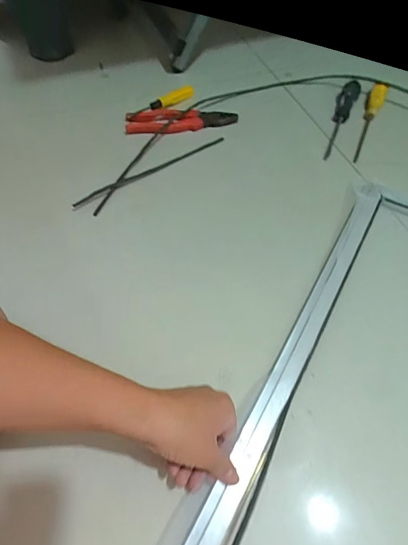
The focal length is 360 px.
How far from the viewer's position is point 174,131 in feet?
2.09

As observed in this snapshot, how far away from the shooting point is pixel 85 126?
89.3 centimetres

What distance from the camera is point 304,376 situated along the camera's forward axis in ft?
1.28

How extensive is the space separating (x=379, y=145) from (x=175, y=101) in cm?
37.9

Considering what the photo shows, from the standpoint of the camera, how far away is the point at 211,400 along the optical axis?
0.32m

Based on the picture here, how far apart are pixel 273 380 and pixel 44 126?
3.132 ft

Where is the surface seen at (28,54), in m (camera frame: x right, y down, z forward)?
(-0.395, -0.490, 0.820)

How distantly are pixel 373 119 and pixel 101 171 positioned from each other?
74.0 cm

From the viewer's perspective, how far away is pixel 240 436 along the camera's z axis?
0.35 meters

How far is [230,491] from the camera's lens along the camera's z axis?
329 millimetres

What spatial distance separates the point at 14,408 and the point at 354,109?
70.5 centimetres

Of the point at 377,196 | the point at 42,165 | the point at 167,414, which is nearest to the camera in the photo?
the point at 167,414

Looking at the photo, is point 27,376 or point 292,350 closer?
point 27,376

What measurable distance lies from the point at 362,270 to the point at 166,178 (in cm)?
33.3

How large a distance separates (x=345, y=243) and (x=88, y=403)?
38.0 cm

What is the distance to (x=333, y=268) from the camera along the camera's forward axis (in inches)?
18.48

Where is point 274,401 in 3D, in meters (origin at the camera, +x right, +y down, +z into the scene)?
(0.072, 0.131, 0.371)

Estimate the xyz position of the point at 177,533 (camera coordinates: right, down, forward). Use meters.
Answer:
(-0.023, 0.226, 0.315)

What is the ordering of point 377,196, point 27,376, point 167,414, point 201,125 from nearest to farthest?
point 27,376 < point 167,414 < point 377,196 < point 201,125

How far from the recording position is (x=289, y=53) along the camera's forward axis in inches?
31.18

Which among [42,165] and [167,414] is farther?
[42,165]

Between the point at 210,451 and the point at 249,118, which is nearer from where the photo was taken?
the point at 210,451

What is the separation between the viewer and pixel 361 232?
499 millimetres
